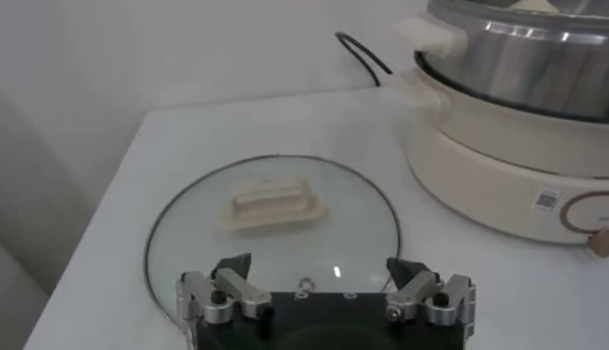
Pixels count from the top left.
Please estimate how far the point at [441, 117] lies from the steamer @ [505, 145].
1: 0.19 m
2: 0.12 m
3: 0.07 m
3
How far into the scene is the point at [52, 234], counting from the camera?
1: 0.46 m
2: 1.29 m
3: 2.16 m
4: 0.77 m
4
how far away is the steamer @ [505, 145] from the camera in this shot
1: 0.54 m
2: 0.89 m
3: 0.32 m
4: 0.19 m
3
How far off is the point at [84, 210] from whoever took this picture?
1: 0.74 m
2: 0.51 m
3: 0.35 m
1
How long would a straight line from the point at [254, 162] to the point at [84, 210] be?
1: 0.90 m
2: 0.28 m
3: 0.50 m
3
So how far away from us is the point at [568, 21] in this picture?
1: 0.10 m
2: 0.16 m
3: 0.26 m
3
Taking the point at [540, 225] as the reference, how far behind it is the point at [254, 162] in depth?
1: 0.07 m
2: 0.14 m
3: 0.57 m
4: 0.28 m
2
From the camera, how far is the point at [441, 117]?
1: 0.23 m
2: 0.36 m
2
